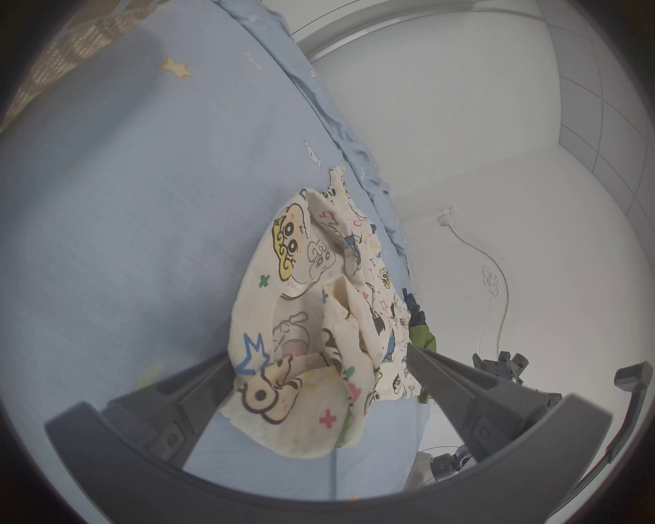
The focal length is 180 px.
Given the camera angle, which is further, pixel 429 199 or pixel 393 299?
pixel 429 199

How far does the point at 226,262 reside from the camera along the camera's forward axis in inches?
3.59

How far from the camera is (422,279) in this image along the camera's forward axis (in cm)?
120.4

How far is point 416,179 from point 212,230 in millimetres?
2059

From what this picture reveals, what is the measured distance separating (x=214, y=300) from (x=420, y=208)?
1.862 m

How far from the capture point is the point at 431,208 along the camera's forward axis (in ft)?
4.853

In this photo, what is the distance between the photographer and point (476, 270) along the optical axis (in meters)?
1.000

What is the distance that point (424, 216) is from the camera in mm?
1464

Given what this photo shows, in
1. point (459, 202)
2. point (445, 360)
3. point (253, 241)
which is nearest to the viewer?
point (445, 360)

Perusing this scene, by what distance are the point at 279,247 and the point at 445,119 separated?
1.899 metres

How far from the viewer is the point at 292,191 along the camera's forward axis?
17.8 centimetres

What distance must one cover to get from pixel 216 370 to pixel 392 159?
1.914 metres

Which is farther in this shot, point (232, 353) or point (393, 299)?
point (393, 299)

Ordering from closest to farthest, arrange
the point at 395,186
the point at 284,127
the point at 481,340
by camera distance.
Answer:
the point at 284,127, the point at 481,340, the point at 395,186

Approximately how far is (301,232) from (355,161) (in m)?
0.545

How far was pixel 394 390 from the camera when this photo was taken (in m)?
0.257

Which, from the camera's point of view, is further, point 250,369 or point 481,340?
point 481,340

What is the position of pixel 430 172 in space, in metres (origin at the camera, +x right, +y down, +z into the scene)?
(1.077, -0.936, 1.569)

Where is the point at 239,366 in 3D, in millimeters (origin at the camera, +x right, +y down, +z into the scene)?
(-42, 50, 72)

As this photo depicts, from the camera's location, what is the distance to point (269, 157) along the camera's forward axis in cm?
15.9

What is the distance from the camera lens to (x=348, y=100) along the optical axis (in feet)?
3.605

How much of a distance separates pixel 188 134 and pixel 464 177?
2143 mm

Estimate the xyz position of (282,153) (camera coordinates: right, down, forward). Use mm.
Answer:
(-53, -129, 185)
